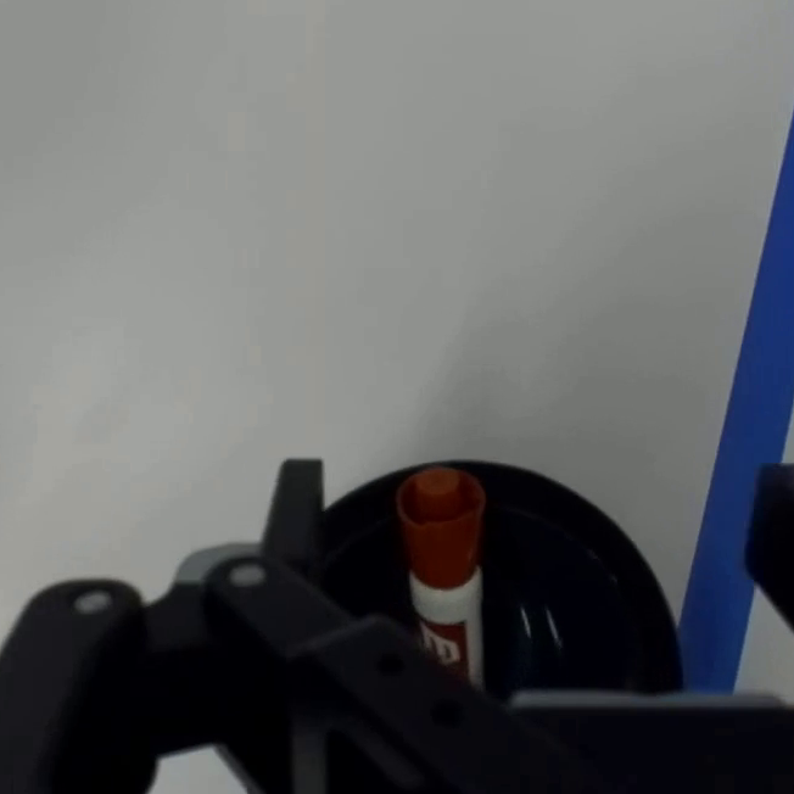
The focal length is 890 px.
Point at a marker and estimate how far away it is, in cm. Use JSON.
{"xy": [442, 499], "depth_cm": 18.6}
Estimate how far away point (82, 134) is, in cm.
29.6
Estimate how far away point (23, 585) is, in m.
0.271
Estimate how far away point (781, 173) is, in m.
0.329
